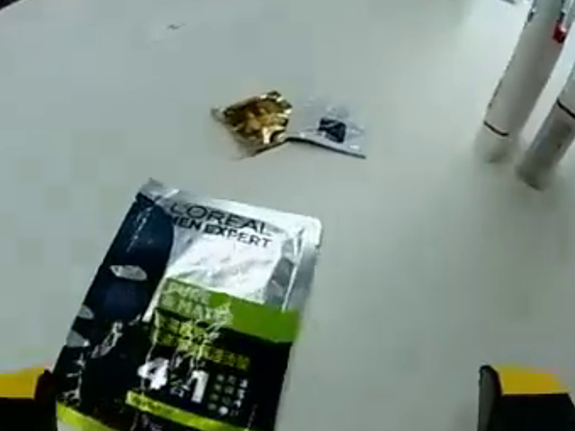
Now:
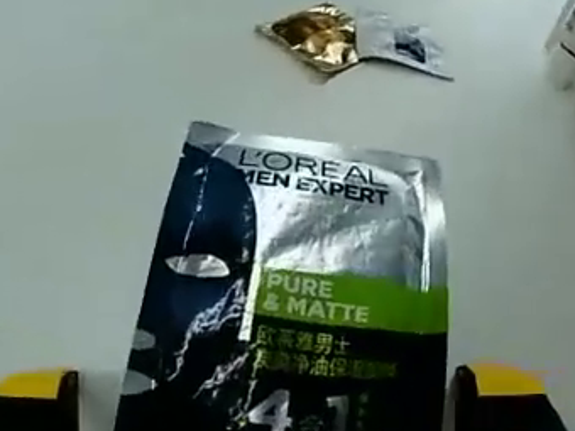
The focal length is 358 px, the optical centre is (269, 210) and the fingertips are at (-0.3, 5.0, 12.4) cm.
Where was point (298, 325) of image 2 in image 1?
[182, 319]
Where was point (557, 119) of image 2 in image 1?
[471, 188]
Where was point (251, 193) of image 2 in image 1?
[172, 231]
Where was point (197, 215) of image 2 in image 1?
[134, 241]
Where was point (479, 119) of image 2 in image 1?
[379, 189]
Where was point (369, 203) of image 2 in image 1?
[255, 246]
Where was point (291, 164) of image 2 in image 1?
[206, 215]
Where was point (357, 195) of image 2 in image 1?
[247, 240]
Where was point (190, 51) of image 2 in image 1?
[160, 125]
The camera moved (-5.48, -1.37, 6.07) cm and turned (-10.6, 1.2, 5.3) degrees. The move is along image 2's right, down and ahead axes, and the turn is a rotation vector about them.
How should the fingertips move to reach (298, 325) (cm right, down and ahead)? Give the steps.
Match in image 1: (182, 319)
Lens distortion: small
Corrected for the turn = (182, 319) rotated by (10.6, -1.2, -5.3) degrees = (185, 258)
Shift in x = 185 − 298 = -113 px
Pixels from centre = 185 − 269 = -84 px
Depth = (focal length × move right − pixels from centre × move ahead) ÷ shift = (358 × (-5.48) − (-84) × 6.07) ÷ (-113) = (-1961.84 − (-509.88)) ÷ (-113) = -1451.96 ÷ (-113) = 12.8 cm
Right of the camera ≈ 1.1 cm
Down from the camera ≈ 4.3 cm
From the fingertips = (right, down, depth) − fingertips = (1.1, 4.3, 12.8) − (-0.3, 5.0, 12.4) = (1.4, -0.7, 0.4) cm
Is that point where the fingertips would close? yes
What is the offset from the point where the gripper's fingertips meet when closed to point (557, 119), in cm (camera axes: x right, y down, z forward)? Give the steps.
Match in image 1: (471, 188)
Lens distortion: too large to triangulate
Estimated depth ≈ 18.5 cm
Right of the camera ≈ 20.3 cm
Down from the camera ≈ -6.4 cm
From the fingertips = (right, down, depth) − fingertips = (20.3, -6.4, 18.5) − (-0.3, 5.0, 12.4) = (20.6, -11.4, 6.1) cm
Is that point where the fingertips would close? no
